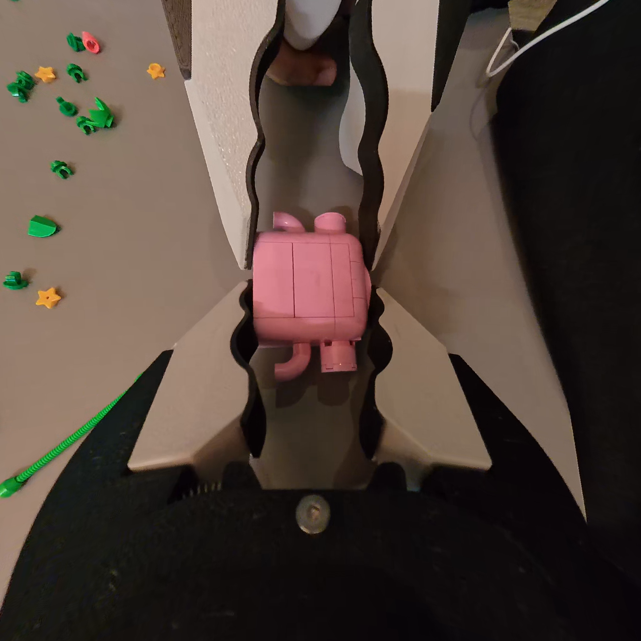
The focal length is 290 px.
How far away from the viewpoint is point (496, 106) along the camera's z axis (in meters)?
0.193

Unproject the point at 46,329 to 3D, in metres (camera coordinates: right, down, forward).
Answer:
(-0.130, 0.004, 0.138)

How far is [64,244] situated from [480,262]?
0.731 ft

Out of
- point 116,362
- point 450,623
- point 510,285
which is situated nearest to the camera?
point 450,623

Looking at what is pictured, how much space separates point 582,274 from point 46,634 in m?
0.210

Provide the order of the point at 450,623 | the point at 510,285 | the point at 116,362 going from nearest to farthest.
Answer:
the point at 450,623, the point at 116,362, the point at 510,285

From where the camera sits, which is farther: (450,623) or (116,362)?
(116,362)

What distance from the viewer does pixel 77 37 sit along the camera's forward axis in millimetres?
166

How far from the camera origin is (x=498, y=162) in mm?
185

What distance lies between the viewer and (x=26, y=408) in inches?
5.15

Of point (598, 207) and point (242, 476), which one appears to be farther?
point (598, 207)

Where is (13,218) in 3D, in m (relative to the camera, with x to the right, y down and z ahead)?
(-0.157, -0.052, 0.147)

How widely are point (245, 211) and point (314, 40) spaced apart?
0.084 metres

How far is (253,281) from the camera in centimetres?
12.7

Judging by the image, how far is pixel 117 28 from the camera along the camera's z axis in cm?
17.6

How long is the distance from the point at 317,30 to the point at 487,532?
0.558 feet

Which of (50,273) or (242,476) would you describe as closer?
(242,476)

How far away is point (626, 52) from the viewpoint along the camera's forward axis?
0.421ft

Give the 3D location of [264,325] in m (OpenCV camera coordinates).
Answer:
(-0.022, 0.001, 0.113)

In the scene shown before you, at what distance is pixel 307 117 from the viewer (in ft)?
0.581

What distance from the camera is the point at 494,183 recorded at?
0.181 m

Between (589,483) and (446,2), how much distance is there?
0.703 ft

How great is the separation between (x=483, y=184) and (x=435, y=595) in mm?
203
